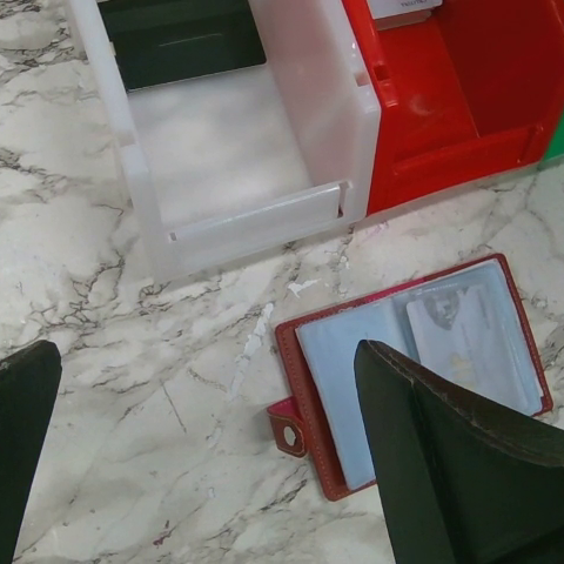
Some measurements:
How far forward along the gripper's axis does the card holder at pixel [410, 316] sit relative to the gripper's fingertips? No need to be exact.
about 97 mm
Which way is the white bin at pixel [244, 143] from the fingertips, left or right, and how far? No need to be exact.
right 15 mm
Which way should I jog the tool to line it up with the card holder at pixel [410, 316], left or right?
right
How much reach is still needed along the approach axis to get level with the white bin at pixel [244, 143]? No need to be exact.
about 177 mm
